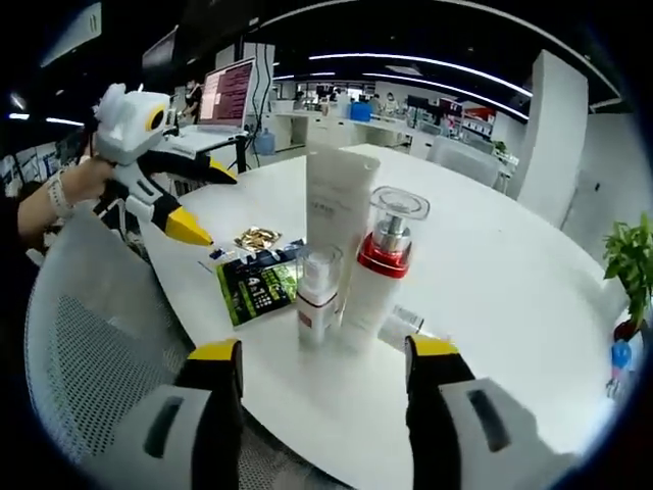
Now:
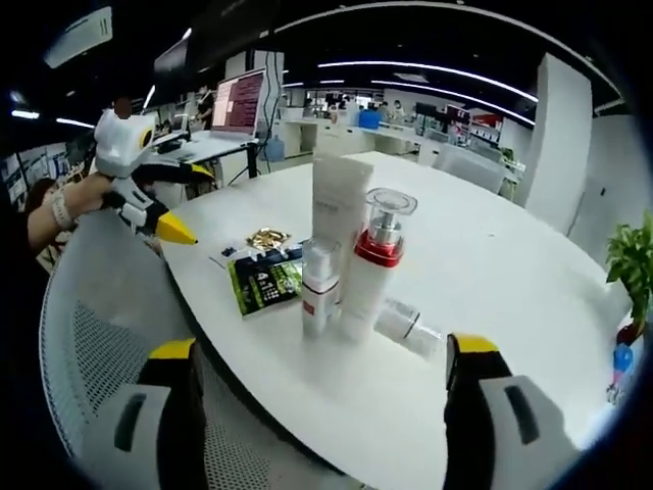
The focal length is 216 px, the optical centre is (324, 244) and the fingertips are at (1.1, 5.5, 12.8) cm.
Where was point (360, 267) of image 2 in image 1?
[363, 277]
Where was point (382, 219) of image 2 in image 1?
[388, 224]
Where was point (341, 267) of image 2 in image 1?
[341, 277]
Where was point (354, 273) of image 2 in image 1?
[356, 281]
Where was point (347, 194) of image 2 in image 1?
[345, 193]
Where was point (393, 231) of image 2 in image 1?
[401, 237]
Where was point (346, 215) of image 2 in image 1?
[345, 218]
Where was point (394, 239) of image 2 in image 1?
[402, 246]
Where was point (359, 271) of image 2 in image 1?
[362, 280]
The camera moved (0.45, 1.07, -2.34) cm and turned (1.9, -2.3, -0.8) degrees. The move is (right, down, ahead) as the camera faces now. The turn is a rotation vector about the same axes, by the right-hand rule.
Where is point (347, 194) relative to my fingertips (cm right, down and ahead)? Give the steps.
In image 1: (345, 193)
Lens distortion: small
Corrected for the turn = (345, 193) rotated by (-1.9, 2.3, 0.8) degrees = (354, 201)
Parallax in x = 354 - 347 = 7 px, too small to triangulate
Estimated depth ~ 16.6 cm
Right of the camera ~ 1.8 cm
Down from the camera ~ -4.0 cm
Offset = (right, down, depth) - fingertips = (1.8, -4.0, 16.6) - (1.1, 5.5, 12.8) = (0.7, -9.5, 3.8) cm
If I closed now, would that point be between the fingertips? no
